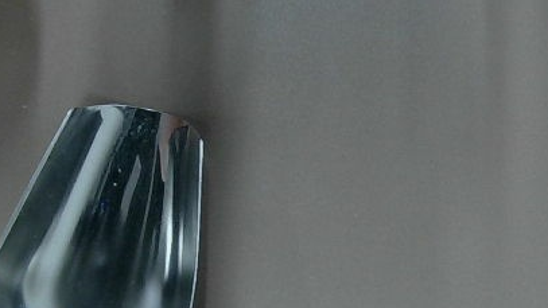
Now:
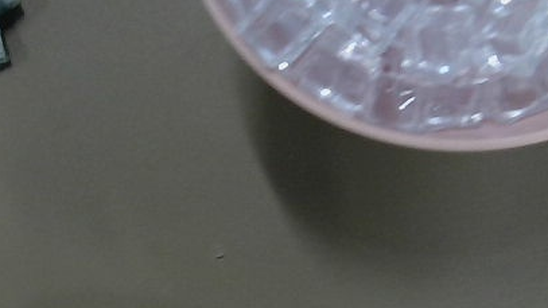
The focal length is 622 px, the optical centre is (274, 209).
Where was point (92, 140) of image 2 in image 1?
out of view
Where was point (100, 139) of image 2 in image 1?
out of view
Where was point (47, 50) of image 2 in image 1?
out of view
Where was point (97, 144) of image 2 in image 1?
out of view
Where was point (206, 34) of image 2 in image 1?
out of view
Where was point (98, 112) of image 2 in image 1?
out of view
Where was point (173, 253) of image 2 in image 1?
out of view
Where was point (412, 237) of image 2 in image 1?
out of view
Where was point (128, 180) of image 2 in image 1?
out of view
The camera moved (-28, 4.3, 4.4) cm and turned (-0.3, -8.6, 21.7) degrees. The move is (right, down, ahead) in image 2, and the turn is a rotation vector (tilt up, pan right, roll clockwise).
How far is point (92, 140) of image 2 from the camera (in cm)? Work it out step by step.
Same point in image 1: out of view, so can't triangulate
Estimated depth ≈ 34.6 cm
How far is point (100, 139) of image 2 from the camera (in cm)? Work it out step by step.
Same point in image 1: out of view, so can't triangulate
Estimated depth ≈ 34.5 cm
